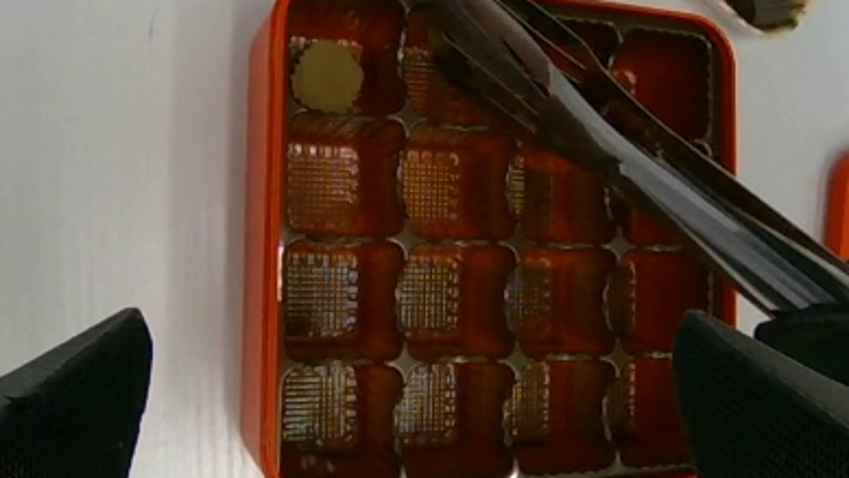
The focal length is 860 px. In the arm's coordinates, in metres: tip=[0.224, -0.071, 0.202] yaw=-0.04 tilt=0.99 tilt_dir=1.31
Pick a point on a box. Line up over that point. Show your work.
Box: at (267, 363)
Spot straight below the gripper: (280, 321)
Offset right in the image ~ -0.004 m
Offset up in the image ~ -0.014 m
Image right, in the arm's axes = (cos(yaw), sin(yaw)) = (cos(-0.04), sin(-0.04)) = (0.999, -0.040)
Image up, in the arm's axes = (-sin(yaw), cos(yaw)) = (0.040, 0.999)
Move = offset right * image right + offset up * image up = -0.004 * (0.999, -0.040) + (-0.014) * (0.040, 0.999) = (-0.005, -0.014) m
Target = tip + move = (0.224, -0.071) + (-0.005, -0.014) = (0.219, -0.085) m
Distance to move = sqrt((-0.005)**2 + (-0.014)**2) = 0.015 m
Lined up to begin with (within 0.02 m)? 0.015 < 0.02, so yes
